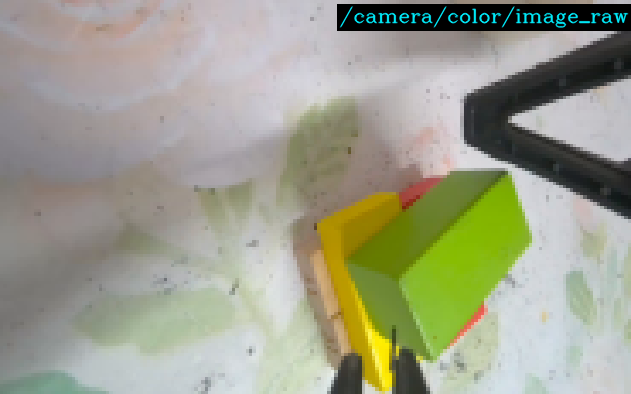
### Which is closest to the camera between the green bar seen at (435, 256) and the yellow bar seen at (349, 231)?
the green bar

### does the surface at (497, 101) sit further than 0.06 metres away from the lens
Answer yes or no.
yes

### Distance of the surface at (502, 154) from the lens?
about 0.125 metres

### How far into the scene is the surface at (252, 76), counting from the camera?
about 0.153 metres

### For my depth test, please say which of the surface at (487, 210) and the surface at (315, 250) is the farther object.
the surface at (315, 250)

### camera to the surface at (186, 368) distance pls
about 0.148 metres

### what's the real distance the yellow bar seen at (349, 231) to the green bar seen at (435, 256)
about 0.032 metres

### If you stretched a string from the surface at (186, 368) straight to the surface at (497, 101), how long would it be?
about 0.132 metres

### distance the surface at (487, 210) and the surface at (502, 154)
about 0.018 metres

